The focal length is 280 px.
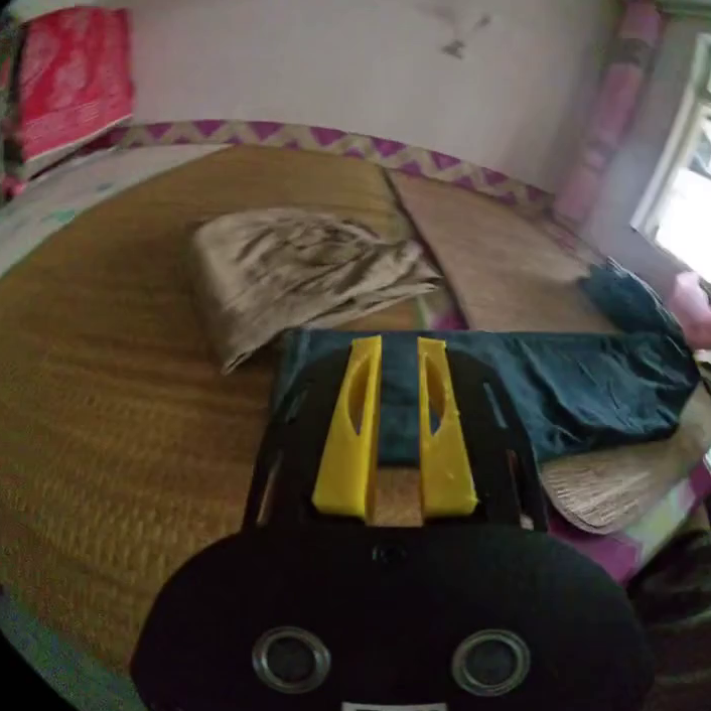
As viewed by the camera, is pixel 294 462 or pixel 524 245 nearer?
pixel 294 462

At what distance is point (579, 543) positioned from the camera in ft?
0.85

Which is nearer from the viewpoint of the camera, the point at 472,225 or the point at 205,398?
the point at 205,398

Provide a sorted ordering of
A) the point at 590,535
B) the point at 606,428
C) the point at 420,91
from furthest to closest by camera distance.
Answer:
the point at 420,91
the point at 606,428
the point at 590,535

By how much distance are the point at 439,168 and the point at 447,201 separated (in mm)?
687

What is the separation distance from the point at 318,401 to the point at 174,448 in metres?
0.28

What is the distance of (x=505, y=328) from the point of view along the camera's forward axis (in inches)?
21.64

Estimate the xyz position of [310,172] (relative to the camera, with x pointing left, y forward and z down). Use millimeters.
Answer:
(227, 1137, -809)

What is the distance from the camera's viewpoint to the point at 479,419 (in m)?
0.08

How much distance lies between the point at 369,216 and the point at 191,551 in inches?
35.50

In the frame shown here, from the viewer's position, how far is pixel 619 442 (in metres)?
0.37

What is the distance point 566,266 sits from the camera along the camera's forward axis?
1008mm

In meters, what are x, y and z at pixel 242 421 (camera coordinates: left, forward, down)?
(0.132, 0.319, 0.076)

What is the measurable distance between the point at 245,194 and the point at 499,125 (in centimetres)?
178.8

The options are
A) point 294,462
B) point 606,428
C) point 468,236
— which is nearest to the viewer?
point 294,462

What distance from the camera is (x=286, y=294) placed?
426mm

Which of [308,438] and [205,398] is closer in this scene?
[308,438]

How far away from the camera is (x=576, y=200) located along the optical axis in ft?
4.97

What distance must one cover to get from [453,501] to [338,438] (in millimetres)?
36

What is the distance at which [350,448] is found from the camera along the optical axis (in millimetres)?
78

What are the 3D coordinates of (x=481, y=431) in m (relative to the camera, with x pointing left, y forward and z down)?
(-0.036, 0.077, 0.023)

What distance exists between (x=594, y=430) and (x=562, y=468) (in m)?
0.11

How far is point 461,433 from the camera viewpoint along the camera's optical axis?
7.7cm
